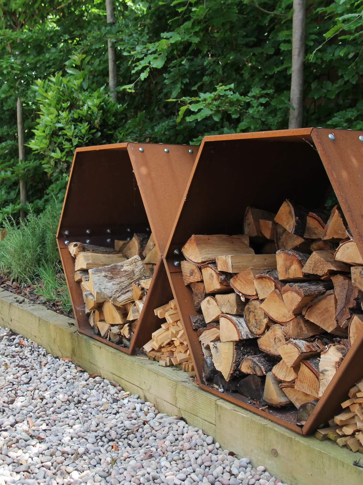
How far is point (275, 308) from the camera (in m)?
2.29
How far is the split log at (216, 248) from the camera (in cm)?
269.7
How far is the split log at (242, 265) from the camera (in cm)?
252.7
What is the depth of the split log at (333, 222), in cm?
221.9
